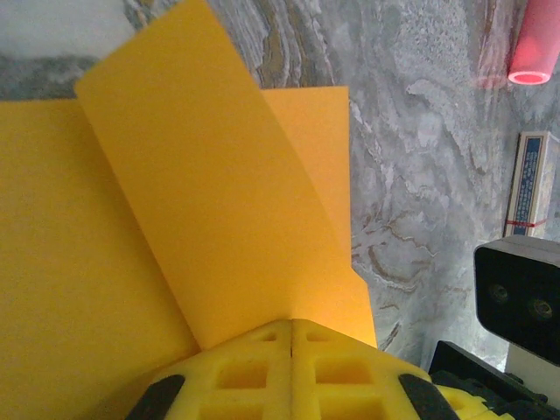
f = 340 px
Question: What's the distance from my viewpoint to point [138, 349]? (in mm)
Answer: 65

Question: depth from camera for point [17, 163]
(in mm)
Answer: 49

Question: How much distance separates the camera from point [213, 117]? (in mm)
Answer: 62

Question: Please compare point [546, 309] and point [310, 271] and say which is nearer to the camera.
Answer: point [310, 271]

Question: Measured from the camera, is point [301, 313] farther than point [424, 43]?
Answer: nope

